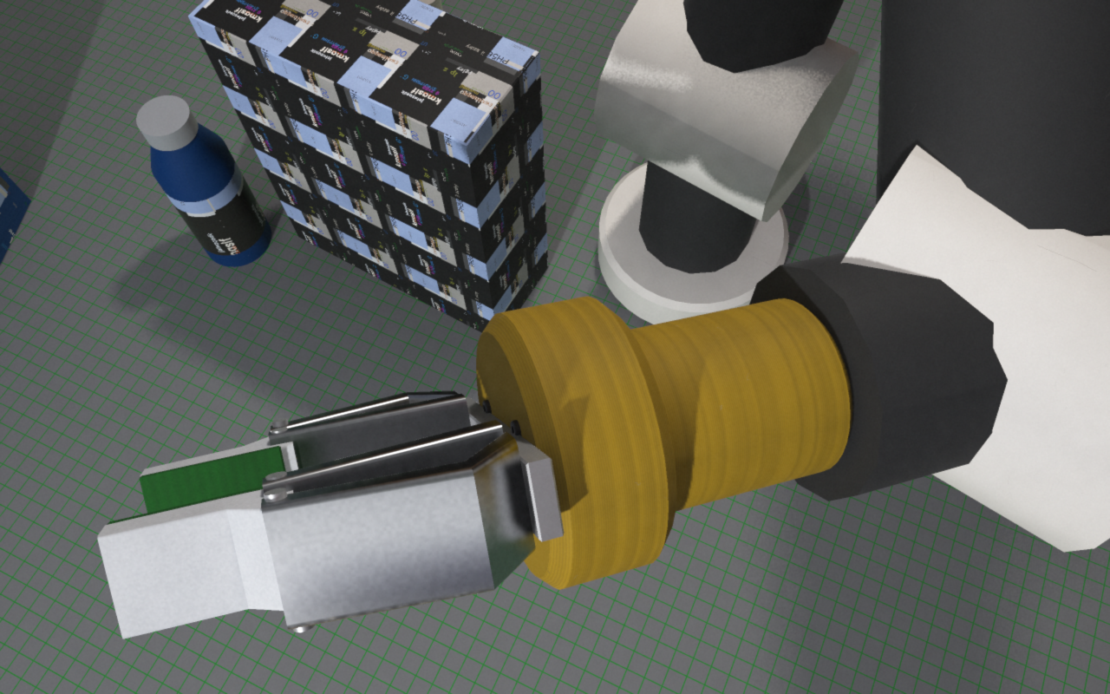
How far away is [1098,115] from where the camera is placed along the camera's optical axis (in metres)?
0.247

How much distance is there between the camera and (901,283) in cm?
24.3

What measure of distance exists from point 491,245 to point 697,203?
0.387 ft

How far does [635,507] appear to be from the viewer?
0.211 meters

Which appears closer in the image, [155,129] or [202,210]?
[155,129]

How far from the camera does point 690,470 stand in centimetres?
22.8

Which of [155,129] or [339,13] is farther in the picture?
[155,129]

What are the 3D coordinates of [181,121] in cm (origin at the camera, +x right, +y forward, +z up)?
(-21.2, 49.5, 12.8)

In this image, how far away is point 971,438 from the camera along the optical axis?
0.804 ft

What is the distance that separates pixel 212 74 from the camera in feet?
2.228

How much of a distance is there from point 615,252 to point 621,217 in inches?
1.07

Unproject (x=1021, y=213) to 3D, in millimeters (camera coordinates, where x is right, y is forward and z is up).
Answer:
(132, 247, 38)

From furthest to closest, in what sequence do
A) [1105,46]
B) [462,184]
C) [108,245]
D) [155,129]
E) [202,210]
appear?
[108,245] > [202,210] > [155,129] > [462,184] > [1105,46]

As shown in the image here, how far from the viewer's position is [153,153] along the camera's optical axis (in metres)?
0.512

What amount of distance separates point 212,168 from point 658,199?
0.876 ft

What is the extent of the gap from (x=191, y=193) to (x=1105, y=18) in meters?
0.468

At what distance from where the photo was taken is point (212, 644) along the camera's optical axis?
1.611 ft
